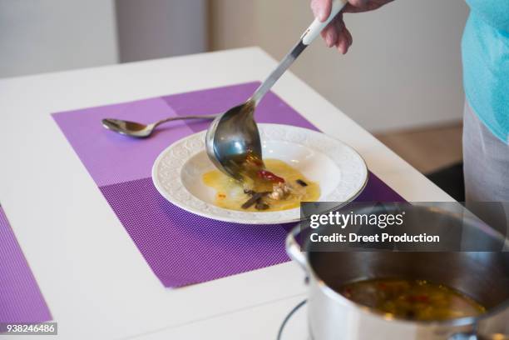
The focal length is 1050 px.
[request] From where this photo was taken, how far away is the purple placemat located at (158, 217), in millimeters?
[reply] I'd say 1154 mm.
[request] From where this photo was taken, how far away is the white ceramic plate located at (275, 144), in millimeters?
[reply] I'd say 1290 mm.
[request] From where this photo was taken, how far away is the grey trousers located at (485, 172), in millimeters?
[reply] I'd say 1331 mm.
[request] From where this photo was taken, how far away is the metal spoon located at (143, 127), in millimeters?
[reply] I'd say 1333 mm.
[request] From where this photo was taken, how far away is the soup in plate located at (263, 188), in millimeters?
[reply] I'd say 1202 mm.
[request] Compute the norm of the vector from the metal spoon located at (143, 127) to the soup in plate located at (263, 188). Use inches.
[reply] Estimated: 8.4 in.
